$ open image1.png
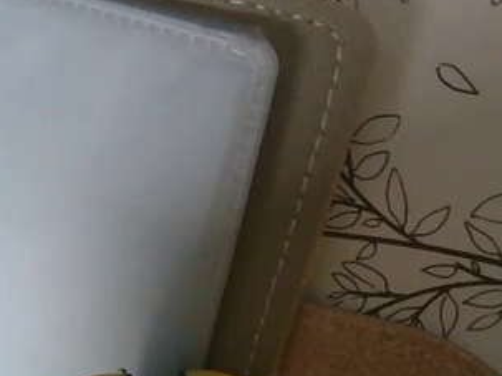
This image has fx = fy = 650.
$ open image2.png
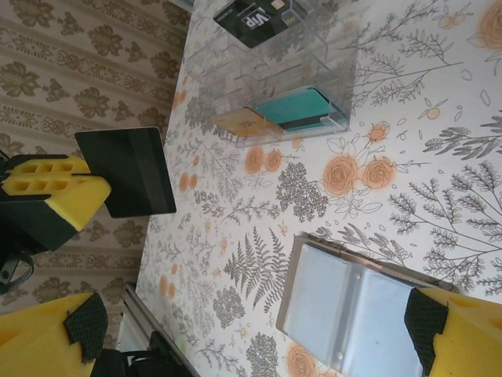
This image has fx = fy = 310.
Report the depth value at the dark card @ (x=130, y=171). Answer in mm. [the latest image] 221 mm.
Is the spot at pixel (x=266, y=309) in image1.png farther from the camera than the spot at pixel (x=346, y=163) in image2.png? No.
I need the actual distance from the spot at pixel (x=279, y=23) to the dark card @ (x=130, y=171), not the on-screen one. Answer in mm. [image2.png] 200 mm.
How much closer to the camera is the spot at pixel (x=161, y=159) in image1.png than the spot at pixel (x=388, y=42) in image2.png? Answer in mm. 201 mm.
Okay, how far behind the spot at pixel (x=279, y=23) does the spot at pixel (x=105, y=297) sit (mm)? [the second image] 430 mm.
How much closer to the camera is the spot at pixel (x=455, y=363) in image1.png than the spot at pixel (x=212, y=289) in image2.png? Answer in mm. 360 mm.
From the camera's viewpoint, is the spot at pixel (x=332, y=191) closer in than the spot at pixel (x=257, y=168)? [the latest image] Yes.
